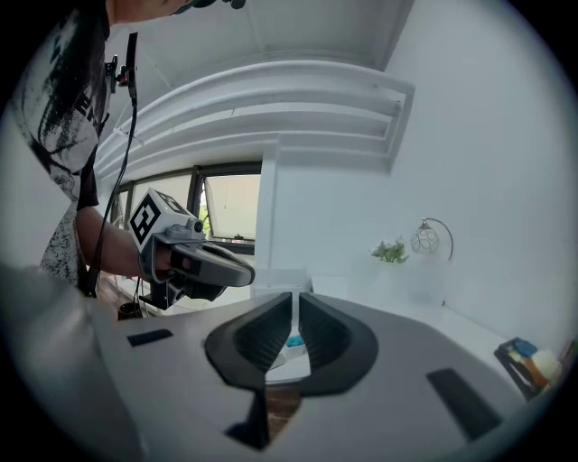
Of pixel column 234, row 157 and pixel column 291, row 194, the camera is farther from pixel column 234, row 157.
The z-distance from the camera to pixel column 317, row 207 is 38.6 in.
The z-distance from the camera to pixel column 276, row 122 is 39.4 in.
Pixel column 237, row 154 and pixel column 290, row 273 sit about 45.6 in from each other.
Of pixel column 290, row 273 and pixel column 237, row 154, the more remote from the camera is pixel column 237, row 154.
